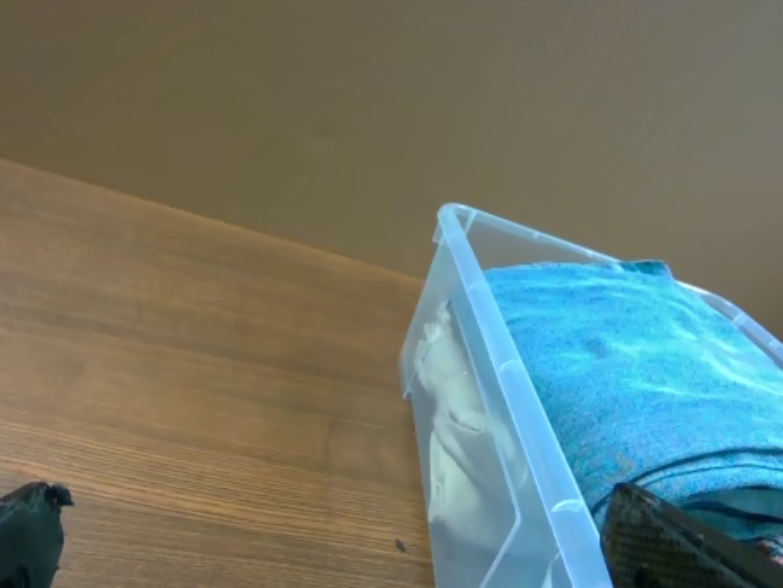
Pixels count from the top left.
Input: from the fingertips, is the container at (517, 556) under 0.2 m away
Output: Yep.
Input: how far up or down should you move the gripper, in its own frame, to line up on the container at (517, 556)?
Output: Down 0.106 m.
